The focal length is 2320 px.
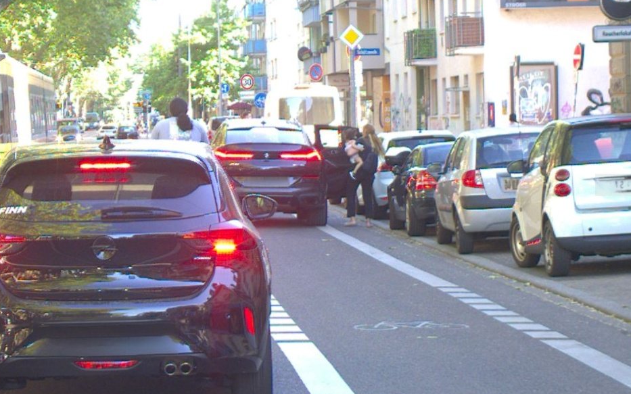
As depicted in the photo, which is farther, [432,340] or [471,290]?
[471,290]

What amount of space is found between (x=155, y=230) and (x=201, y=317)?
479mm

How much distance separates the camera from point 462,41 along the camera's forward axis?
7660 cm

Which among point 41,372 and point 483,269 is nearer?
point 41,372

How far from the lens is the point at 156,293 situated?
11338 mm

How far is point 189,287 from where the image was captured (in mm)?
11293

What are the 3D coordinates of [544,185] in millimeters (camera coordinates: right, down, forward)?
(2374, -118, 24225)

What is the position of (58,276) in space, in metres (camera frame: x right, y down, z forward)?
(-1.25, 0.39, 11.27)

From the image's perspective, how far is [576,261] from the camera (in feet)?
74.2

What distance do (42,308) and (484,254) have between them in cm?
1656

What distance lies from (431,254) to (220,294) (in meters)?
16.8

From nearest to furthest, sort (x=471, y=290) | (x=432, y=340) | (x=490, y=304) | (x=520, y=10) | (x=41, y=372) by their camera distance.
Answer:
1. (x=41, y=372)
2. (x=432, y=340)
3. (x=490, y=304)
4. (x=471, y=290)
5. (x=520, y=10)

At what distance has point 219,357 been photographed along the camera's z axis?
1129 centimetres

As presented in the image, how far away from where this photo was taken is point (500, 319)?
60.3ft

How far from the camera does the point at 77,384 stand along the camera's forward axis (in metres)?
11.8

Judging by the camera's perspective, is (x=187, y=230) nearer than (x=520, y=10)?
Yes

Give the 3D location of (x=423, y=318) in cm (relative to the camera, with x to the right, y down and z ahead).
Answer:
(86, 96, 1856)

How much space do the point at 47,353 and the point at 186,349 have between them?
2.24ft

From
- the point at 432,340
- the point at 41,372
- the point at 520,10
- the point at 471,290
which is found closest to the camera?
the point at 41,372

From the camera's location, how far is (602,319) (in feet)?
60.1

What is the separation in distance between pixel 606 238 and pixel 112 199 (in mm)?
11508

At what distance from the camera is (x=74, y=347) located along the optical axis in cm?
1121

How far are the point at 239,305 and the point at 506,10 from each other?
5653cm
